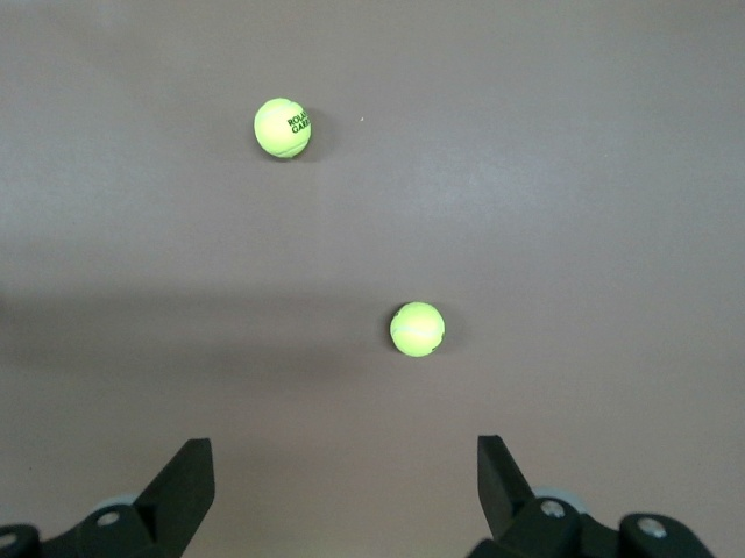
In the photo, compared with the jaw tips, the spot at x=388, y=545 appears lower.
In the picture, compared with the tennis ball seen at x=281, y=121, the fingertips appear lower.
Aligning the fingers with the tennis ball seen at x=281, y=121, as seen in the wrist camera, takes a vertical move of 0.202m up.
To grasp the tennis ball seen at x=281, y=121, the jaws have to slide left.
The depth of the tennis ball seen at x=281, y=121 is 0.521m.
